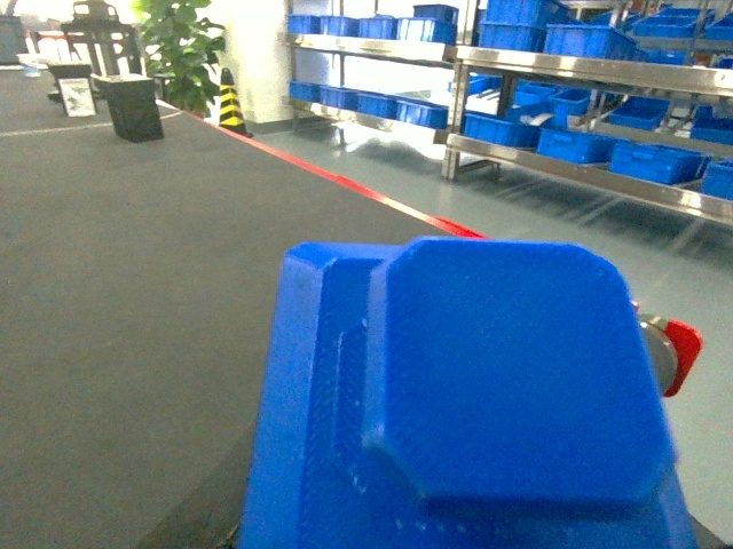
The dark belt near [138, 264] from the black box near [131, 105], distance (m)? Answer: Estimated: 0.669 m.
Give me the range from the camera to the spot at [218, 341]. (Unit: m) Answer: It's 0.448 m away.
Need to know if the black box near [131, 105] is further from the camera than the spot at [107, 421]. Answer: Yes
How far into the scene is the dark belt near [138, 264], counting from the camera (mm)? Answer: Around 582 mm.
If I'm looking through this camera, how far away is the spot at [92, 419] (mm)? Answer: It's about 357 mm away.
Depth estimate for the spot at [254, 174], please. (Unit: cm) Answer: About 91.6 cm from the camera.
